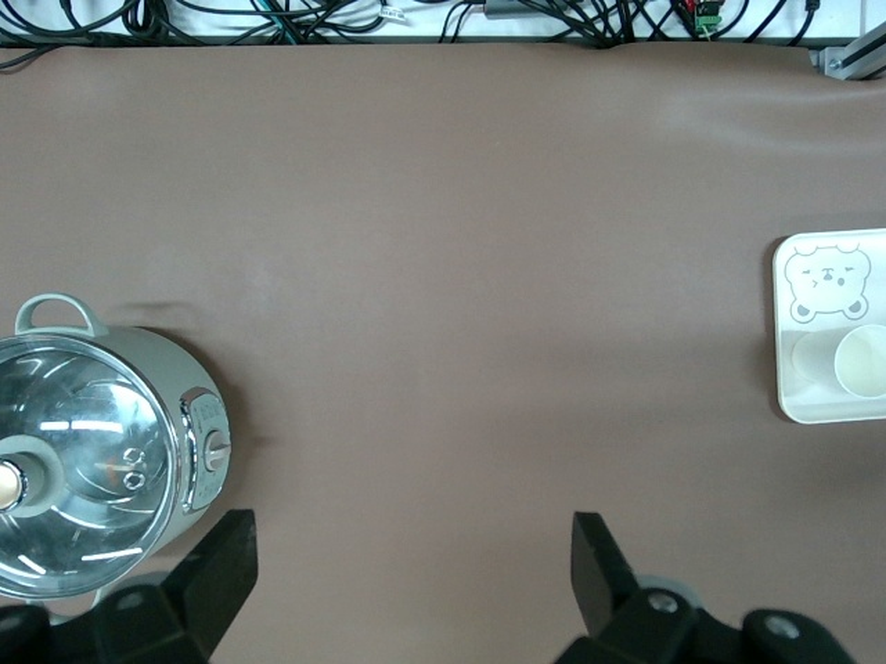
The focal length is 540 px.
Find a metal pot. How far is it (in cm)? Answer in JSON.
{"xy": [115, 432], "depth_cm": 54.6}
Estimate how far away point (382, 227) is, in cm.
61.2
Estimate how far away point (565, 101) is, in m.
0.612
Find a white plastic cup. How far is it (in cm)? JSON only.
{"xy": [838, 358], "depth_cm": 53.7}
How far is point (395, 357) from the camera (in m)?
0.617
